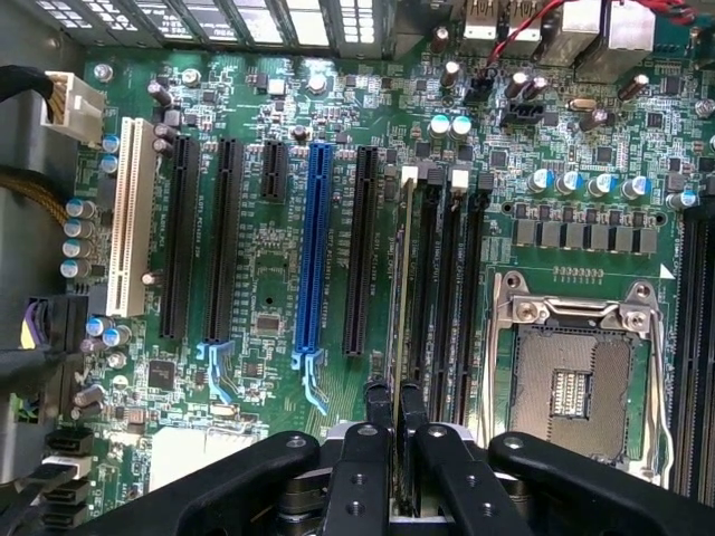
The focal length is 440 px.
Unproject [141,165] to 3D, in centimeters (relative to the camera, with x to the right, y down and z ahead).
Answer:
(-9.3, -4.6, 18.8)

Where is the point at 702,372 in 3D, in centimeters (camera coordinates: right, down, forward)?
(14.8, 4.3, 18.6)

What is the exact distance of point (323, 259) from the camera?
0.633ft

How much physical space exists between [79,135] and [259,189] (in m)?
0.080

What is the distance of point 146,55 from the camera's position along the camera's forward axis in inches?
7.91

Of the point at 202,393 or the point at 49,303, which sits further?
the point at 202,393

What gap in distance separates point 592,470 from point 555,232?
0.387ft

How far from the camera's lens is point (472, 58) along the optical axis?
0.635 ft

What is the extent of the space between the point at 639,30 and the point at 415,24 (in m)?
0.087

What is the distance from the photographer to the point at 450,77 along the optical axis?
0.186 m

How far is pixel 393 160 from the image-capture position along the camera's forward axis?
195mm

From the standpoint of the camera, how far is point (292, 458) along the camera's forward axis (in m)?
0.096

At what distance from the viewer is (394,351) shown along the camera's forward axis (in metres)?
0.190

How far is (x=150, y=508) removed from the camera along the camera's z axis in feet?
0.247

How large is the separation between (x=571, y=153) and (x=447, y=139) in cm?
5.5

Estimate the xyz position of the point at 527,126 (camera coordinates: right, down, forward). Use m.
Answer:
(0.076, -0.065, 0.193)

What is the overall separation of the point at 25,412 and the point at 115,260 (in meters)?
0.068

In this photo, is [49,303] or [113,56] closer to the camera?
[49,303]

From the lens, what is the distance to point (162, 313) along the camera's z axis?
0.629 feet

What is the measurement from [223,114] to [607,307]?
190 millimetres
